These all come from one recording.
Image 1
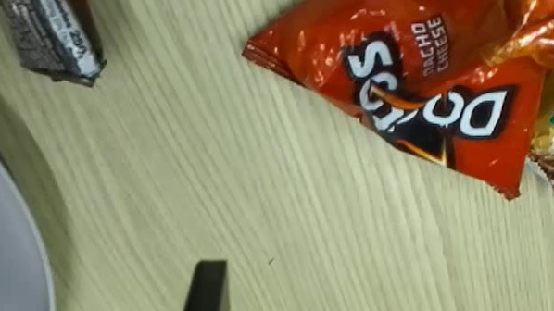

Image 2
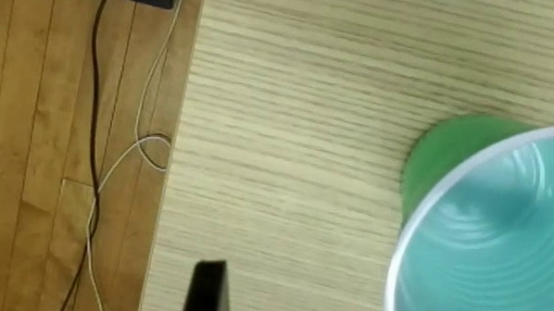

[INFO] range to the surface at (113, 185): 1065 mm
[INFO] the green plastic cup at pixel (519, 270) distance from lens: 257 mm
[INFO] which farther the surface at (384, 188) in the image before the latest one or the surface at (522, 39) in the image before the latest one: the surface at (384, 188) in the image before the latest one
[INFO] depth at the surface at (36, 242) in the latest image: 1098 mm
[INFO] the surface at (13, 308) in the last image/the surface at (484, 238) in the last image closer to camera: the surface at (484, 238) in the last image
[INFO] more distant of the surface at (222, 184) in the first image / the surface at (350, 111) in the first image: the surface at (222, 184) in the first image
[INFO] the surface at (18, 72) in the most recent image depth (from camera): 1031 mm
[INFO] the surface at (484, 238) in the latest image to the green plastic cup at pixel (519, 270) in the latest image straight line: 31 mm
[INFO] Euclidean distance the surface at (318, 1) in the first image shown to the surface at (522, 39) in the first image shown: 86 mm
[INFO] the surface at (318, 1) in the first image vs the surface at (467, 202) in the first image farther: the surface at (467, 202) in the first image
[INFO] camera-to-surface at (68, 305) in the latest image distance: 1123 mm
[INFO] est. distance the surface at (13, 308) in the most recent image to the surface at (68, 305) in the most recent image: 95 mm
